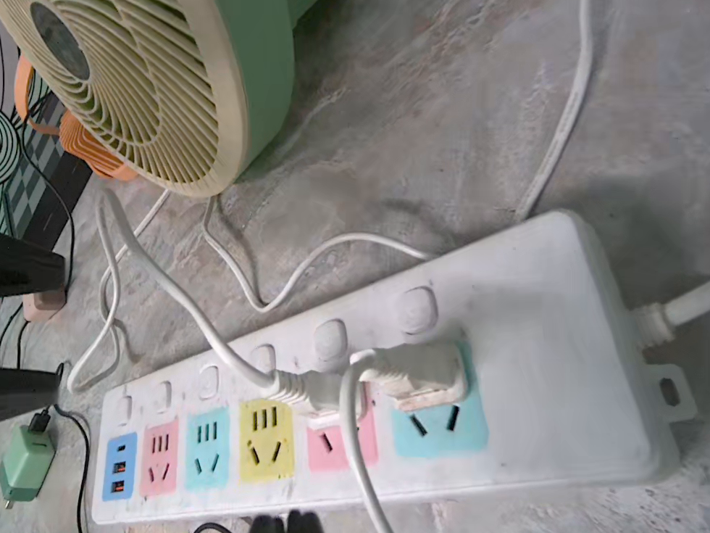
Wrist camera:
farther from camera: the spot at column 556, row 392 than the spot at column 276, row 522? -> Yes
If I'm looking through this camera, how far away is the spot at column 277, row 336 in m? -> 0.236 m, roughly.
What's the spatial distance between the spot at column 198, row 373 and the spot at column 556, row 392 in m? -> 0.177 m or so.
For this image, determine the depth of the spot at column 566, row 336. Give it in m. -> It's about 0.162 m away.
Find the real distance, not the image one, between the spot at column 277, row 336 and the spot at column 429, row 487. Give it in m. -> Looks like 0.097 m.
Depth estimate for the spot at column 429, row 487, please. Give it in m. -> Its depth is about 0.173 m.
